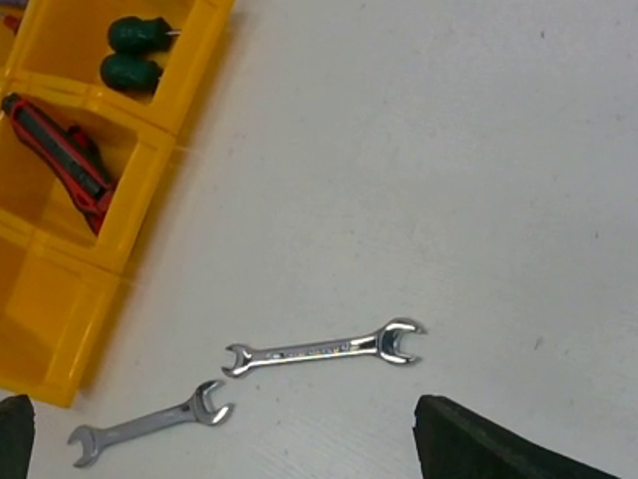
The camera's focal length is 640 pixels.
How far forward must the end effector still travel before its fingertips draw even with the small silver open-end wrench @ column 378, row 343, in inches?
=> Around 6.6 inches forward.
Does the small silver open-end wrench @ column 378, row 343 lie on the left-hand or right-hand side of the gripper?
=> Right, as far as I can tell.
